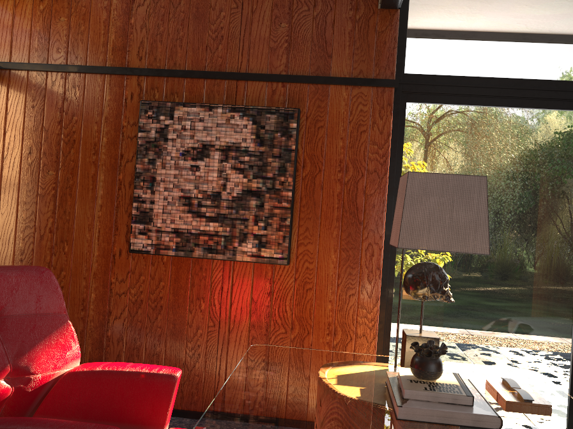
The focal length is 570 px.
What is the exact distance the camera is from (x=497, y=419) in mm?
1557

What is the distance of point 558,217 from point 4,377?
2782 millimetres

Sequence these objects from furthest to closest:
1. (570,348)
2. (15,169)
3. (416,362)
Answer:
(15,169)
(570,348)
(416,362)

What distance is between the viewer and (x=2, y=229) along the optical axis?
3.33 m

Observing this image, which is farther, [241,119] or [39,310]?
[241,119]

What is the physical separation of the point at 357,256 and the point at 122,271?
4.41ft

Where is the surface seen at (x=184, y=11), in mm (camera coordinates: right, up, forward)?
(-588, 1171, 3245)

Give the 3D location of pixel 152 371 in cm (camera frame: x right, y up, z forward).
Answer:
(-43, -50, 180)

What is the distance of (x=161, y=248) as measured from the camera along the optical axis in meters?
3.18

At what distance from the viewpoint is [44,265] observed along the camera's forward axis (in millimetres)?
3303

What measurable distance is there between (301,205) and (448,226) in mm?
1285

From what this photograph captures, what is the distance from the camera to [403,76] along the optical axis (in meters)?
3.19

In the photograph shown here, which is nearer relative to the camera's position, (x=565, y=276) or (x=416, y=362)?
(x=416, y=362)

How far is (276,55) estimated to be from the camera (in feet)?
10.5

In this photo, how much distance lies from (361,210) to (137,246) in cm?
127

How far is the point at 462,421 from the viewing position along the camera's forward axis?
1.56 metres

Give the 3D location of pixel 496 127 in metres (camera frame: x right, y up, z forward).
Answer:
(1.17, 0.49, 3.16)

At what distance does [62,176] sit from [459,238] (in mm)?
2347

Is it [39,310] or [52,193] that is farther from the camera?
[52,193]

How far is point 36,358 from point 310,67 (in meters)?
2.10

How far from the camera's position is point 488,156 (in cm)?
316

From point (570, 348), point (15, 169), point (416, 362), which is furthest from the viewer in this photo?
point (15, 169)

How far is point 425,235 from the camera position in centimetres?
199
